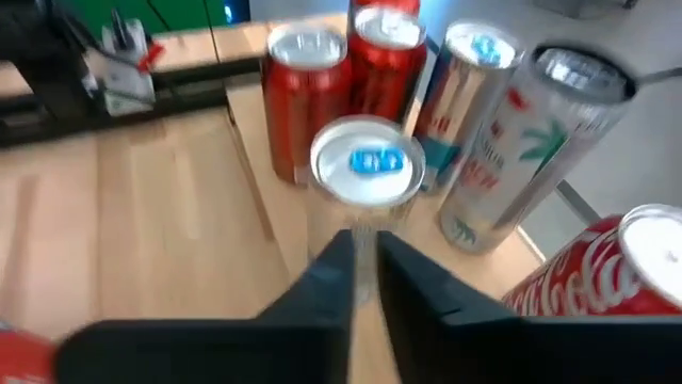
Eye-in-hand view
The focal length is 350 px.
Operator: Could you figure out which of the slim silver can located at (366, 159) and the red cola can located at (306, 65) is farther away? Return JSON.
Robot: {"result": "red cola can"}
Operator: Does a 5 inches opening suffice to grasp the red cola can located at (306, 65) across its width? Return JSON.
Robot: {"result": true}
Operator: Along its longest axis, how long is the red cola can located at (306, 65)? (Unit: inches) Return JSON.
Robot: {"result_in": 4.8}
